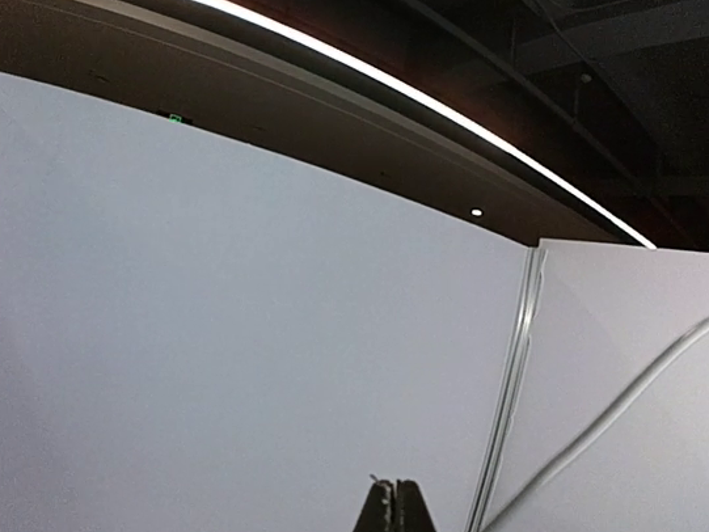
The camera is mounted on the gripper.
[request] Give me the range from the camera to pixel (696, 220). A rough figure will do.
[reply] I'd say 329 centimetres.
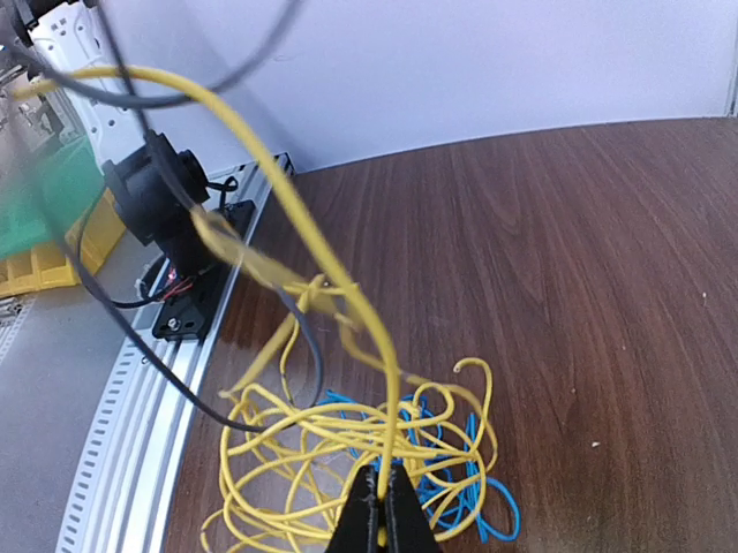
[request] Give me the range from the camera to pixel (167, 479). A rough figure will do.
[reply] I'd say 24 centimetres.
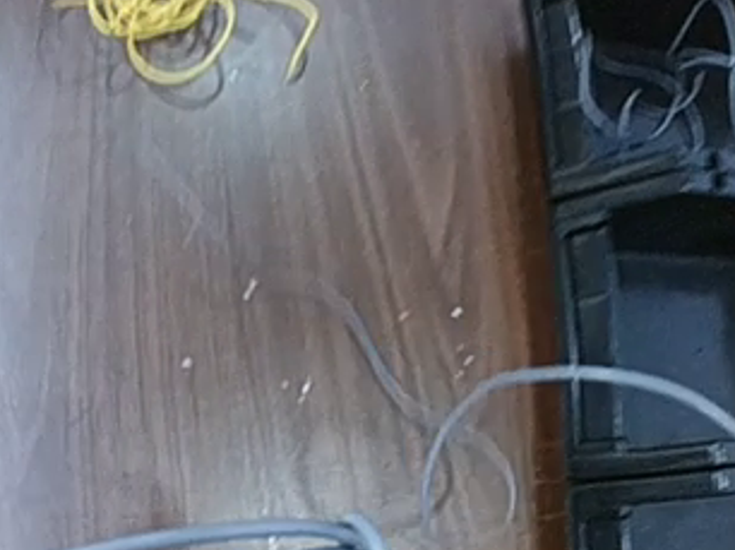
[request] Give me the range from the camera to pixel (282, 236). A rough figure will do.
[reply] I'd say 35 centimetres.
